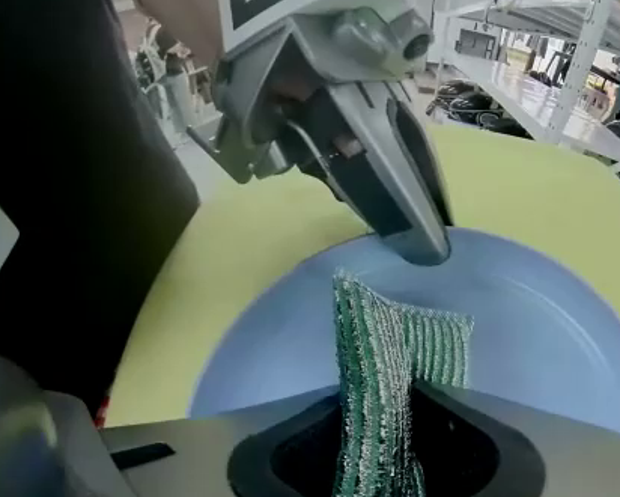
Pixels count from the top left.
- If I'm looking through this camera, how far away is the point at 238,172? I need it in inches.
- 6.1 in
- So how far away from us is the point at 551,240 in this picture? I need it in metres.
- 0.138 m
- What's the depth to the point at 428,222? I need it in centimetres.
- 10.8 cm
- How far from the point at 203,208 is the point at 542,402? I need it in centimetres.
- 36.4 cm
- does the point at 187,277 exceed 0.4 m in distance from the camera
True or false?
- false
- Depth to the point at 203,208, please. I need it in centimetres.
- 27.8 cm
